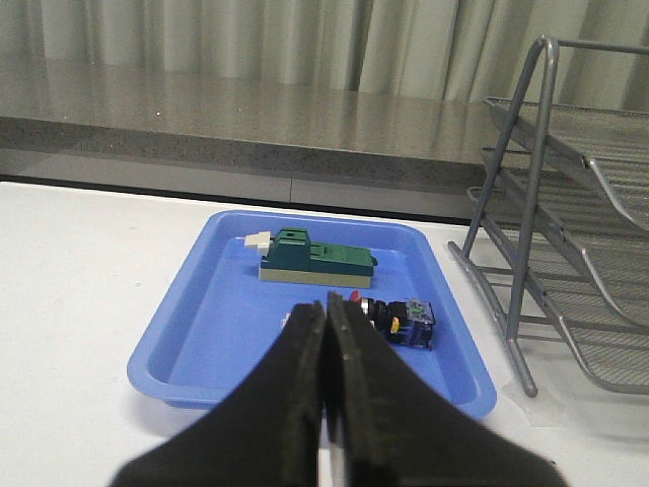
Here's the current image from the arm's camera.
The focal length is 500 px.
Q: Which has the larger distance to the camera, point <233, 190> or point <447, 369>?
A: Point <233, 190>
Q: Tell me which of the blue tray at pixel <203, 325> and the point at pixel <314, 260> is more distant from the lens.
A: The point at pixel <314, 260>
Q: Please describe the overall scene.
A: A blue tray holding a green and beige object and a smaller dark object rests on a white surface. A grey metal rack with mesh shelves stands to the right, and a brownish stone-like ledge runs across the background. The dark, blurred form of the gripper extends into the view from the bottom.
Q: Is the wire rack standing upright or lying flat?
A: Standing upright
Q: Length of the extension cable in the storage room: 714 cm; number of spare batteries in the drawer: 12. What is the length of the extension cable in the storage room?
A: The extension cable in the storage room is 714 cm long.
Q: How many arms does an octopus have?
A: An octopus has eight arms.
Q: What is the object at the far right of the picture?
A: It is a grey metal rack with several mesh shelves.
